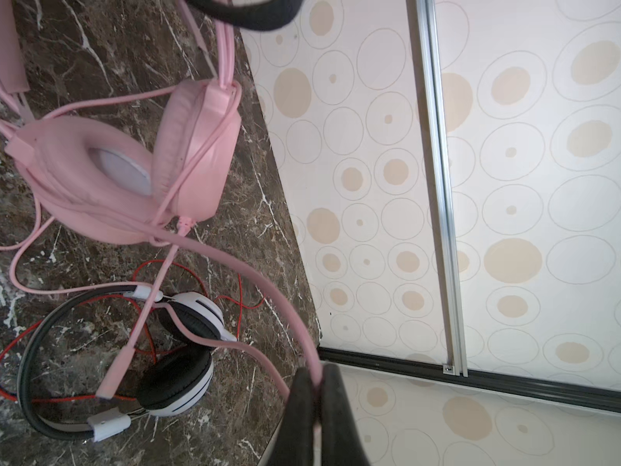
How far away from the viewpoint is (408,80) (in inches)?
21.16

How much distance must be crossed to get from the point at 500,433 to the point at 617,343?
1.007ft

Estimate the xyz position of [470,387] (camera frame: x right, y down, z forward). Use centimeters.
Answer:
(43.3, 38.9, 69.6)

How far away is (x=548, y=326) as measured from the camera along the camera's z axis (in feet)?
1.933

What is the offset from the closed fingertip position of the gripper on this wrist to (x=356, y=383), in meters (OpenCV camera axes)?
(0.141, 0.380, 0.705)

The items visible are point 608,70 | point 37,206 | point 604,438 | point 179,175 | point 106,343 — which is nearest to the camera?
point 179,175

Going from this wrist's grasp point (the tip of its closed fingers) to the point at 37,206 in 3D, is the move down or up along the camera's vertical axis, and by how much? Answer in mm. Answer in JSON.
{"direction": "up", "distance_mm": 78}

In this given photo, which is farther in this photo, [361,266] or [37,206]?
[361,266]

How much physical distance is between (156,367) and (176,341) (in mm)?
52

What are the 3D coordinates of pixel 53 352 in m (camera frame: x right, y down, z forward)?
(-0.302, 0.131, 0.317)

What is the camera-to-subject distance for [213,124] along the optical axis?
0.184 m

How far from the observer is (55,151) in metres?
0.181

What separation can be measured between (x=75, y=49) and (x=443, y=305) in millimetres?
846

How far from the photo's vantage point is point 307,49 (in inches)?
23.71

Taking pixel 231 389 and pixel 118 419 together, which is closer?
pixel 118 419

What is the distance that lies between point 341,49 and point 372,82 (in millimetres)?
97

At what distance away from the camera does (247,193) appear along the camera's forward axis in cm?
62.5

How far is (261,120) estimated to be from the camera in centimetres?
68.8

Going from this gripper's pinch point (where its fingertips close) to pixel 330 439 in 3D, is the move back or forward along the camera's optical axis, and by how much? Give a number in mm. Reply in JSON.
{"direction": "back", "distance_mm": 32}

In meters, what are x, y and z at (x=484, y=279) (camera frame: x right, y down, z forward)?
(0.416, 0.102, 0.612)

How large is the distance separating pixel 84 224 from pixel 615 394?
994 mm

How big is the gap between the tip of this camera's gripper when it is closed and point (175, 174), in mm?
163

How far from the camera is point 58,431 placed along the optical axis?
0.934 feet

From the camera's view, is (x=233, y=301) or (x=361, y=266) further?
(x=361, y=266)

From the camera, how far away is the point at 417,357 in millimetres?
777

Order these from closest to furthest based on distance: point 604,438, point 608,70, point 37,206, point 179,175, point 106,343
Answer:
point 179,175 < point 37,206 < point 106,343 < point 608,70 < point 604,438

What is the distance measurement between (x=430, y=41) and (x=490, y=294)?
1.759 feet
